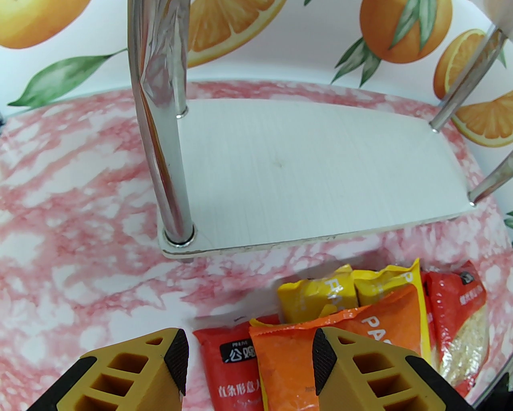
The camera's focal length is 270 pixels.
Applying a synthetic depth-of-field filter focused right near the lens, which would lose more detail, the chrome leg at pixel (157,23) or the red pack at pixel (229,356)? The red pack.
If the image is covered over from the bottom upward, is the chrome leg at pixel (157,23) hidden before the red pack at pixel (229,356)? No.
